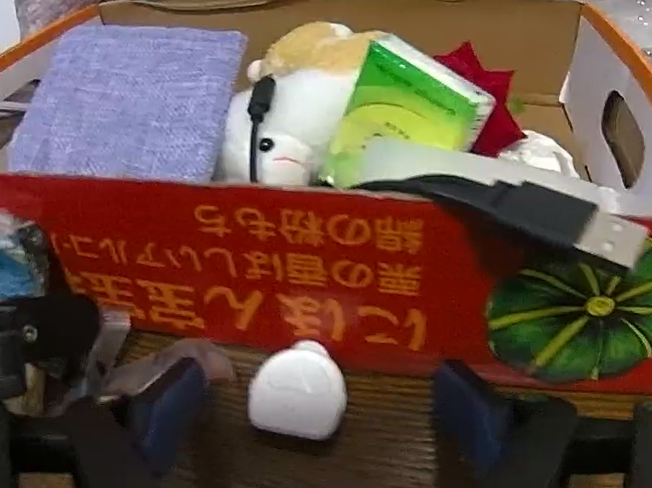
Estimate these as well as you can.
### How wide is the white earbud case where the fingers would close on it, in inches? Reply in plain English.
I'd estimate 1.1 inches.

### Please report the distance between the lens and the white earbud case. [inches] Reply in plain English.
It's about 6.2 inches away.

